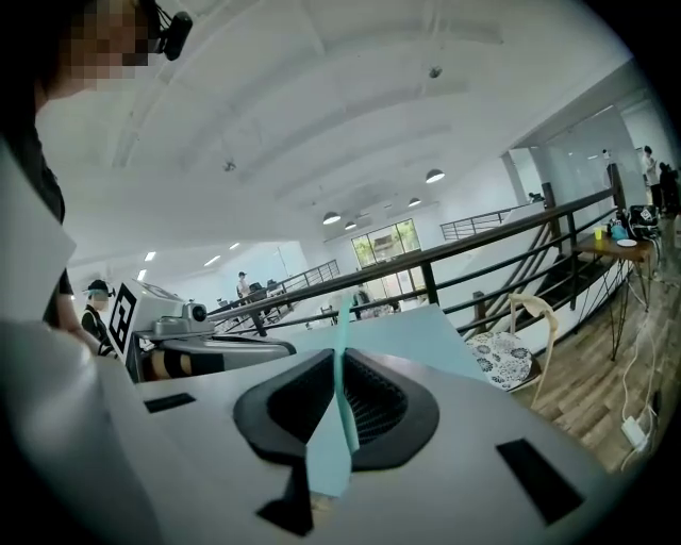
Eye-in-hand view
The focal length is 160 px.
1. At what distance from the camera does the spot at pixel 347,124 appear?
2.60m
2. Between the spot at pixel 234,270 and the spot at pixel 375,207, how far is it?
6.25m
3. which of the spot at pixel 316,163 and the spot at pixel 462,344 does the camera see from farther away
the spot at pixel 316,163
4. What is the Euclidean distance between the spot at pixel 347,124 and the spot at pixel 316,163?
1.28m
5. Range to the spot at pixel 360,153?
3.69m
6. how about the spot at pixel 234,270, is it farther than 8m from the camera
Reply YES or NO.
NO
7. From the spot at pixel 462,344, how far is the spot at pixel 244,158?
3.98m
